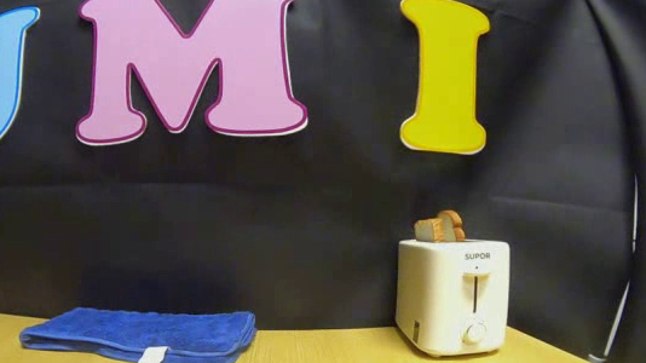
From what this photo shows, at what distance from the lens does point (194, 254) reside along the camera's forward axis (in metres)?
0.624

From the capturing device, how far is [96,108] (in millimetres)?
569

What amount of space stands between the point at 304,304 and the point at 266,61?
48.0cm

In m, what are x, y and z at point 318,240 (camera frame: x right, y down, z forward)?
(-0.006, 0.113, 0.655)

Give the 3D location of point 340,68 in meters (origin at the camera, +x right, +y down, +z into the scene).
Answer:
(0.036, -0.216, 0.631)

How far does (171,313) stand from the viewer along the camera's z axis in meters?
0.626

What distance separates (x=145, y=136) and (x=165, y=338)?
374 mm

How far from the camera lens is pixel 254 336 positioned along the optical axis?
0.613 meters

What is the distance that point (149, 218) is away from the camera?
23.87 inches

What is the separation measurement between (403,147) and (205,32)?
397mm

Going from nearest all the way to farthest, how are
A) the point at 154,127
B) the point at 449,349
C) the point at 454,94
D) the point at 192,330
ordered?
the point at 449,349 → the point at 192,330 → the point at 154,127 → the point at 454,94

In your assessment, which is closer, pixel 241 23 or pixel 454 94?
pixel 241 23

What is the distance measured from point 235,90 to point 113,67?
0.218 m

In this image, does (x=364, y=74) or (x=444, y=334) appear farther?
(x=364, y=74)

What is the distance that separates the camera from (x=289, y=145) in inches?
24.87

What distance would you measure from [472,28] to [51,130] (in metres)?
0.786

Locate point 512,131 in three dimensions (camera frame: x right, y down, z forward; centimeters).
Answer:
(36.1, -11.8, 67.0)

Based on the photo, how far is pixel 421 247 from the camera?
55.2 cm

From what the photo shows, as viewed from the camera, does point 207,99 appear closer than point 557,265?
Yes

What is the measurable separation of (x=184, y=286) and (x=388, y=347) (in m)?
0.373

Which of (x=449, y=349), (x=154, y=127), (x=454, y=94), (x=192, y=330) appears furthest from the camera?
(x=454, y=94)

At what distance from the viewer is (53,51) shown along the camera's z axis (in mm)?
545

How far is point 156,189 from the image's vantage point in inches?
23.79
